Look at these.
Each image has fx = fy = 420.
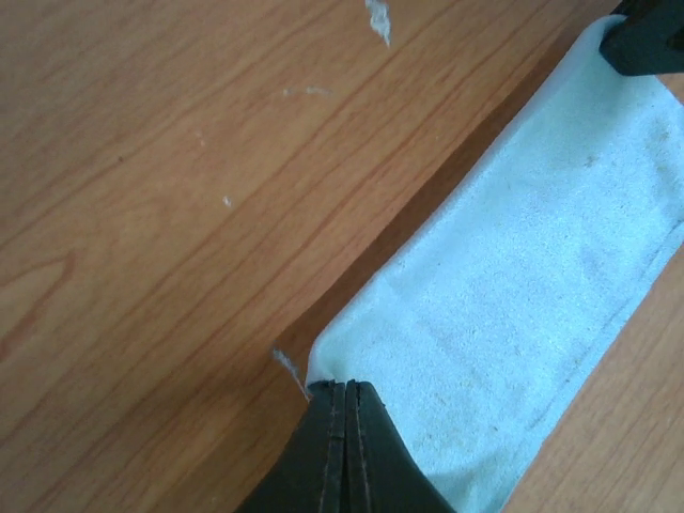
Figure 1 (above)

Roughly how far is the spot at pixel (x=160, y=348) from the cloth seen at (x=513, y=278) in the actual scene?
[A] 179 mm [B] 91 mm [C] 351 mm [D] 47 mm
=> [B] 91 mm
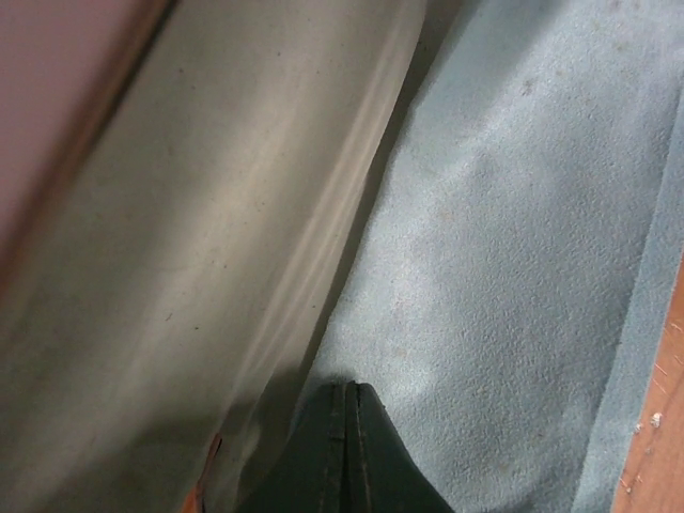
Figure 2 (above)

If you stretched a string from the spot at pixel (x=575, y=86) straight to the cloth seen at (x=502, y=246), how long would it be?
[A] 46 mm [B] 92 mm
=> [A] 46 mm
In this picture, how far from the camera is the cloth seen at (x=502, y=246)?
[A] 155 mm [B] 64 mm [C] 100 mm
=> [C] 100 mm
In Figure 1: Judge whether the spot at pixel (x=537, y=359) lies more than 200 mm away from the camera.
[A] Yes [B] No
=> [B] No
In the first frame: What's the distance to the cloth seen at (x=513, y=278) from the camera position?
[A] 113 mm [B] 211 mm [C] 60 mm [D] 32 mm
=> [A] 113 mm
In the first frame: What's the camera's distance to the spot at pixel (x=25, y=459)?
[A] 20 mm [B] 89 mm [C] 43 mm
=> [B] 89 mm
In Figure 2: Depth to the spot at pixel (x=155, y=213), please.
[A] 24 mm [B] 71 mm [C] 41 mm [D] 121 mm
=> [B] 71 mm
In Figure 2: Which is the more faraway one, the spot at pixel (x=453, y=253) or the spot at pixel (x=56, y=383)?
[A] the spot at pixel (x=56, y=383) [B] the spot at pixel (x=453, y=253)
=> [B] the spot at pixel (x=453, y=253)
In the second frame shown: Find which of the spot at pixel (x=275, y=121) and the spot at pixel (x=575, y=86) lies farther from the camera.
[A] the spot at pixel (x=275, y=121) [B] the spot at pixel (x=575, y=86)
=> [B] the spot at pixel (x=575, y=86)
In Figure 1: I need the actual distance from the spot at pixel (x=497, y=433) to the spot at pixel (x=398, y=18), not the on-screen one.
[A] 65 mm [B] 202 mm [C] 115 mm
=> [C] 115 mm
